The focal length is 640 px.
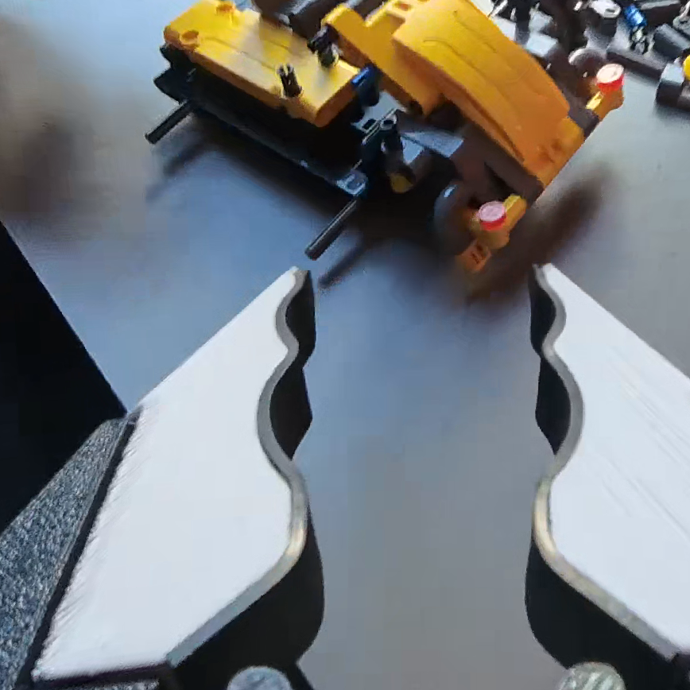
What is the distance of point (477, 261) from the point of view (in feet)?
0.60

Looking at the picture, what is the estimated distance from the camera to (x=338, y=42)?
0.607 ft

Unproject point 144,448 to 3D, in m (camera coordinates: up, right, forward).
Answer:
(-0.013, -0.026, 0.091)

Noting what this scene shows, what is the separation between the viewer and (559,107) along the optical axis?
181 mm

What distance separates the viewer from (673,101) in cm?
21.7

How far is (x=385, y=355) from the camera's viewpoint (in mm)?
183

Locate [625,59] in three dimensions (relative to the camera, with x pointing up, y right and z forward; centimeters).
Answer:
(11.1, 10.9, 23.1)

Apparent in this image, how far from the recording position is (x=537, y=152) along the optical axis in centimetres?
18.1

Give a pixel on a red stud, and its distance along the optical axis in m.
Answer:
(491,213), 0.173 m

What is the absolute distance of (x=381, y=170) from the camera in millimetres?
196

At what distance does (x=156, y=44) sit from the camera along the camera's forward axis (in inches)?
10.96
